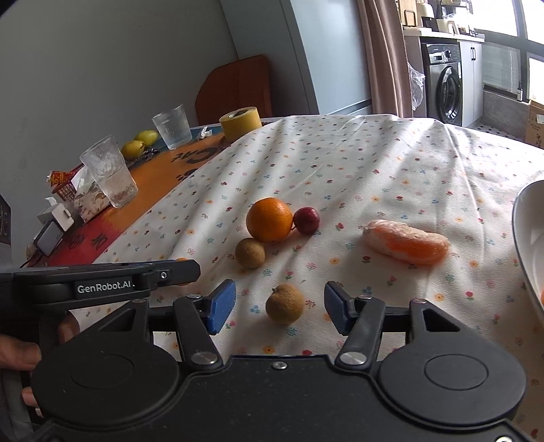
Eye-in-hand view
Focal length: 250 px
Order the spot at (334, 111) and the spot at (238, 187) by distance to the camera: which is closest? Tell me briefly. The spot at (238, 187) sits closer.
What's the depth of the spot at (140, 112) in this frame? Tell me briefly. Maybe 100.7cm.
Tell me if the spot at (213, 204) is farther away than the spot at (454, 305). yes
